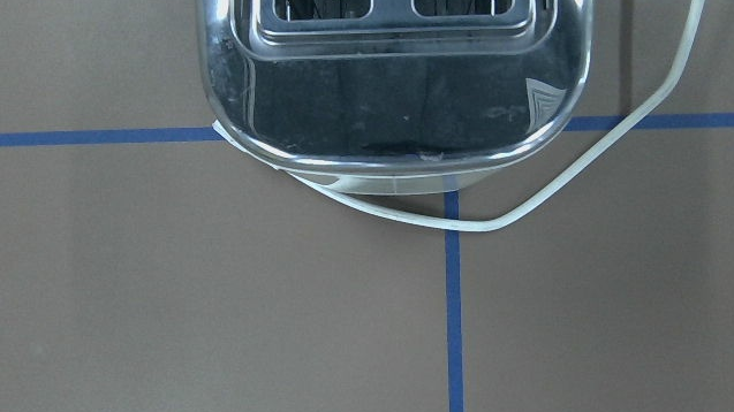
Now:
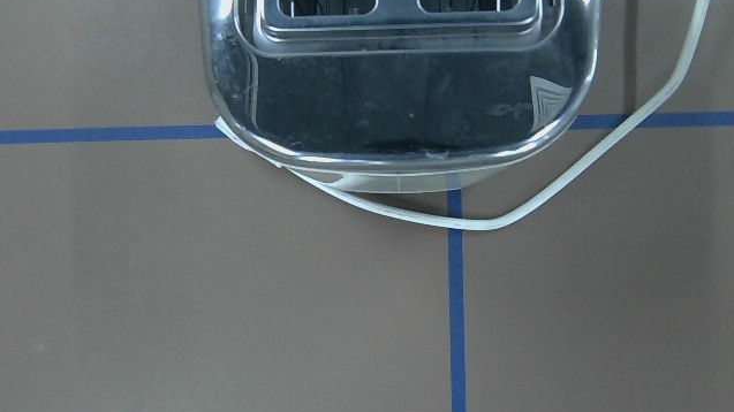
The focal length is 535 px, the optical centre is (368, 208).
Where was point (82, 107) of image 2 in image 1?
[80, 110]
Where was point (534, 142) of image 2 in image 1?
[528, 144]
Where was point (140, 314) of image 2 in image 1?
[138, 316]
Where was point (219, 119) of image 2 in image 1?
[216, 121]
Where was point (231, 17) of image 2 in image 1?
[227, 21]
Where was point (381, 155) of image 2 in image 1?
[377, 158]
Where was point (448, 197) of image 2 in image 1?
[445, 198]
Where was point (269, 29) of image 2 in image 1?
[264, 32]
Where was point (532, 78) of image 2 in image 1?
[529, 80]
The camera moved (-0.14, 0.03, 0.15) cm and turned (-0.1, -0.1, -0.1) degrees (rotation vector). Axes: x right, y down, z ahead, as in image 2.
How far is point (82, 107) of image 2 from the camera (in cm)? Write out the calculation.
Same point in image 1: (80, 110)
Lens distortion: small
With the camera's turn undone = (80, 110) rotated by (0.1, 0.1, 0.1) degrees = (81, 109)
Shift in y = 109 − 107 = 2 px, too small to triangulate
Estimated depth ≈ 39.8 cm
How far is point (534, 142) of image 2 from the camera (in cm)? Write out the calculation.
Same point in image 1: (528, 144)
Lens distortion: small
With the camera's turn undone = (528, 144) rotated by (0.1, 0.1, 0.1) degrees = (529, 143)
Shift in x = 529 − 534 = -5 px, too small to triangulate
Estimated depth ≈ 19.7 cm
